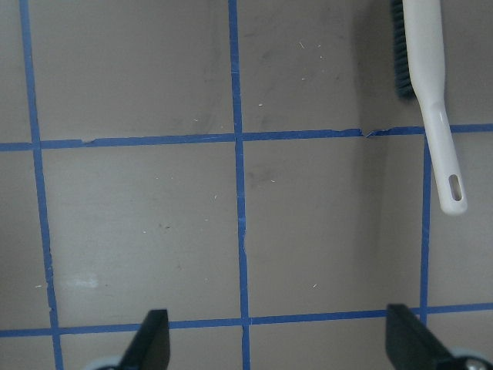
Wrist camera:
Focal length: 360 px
fingertip distance (the brush handle at (421, 13)):
14.5 inches
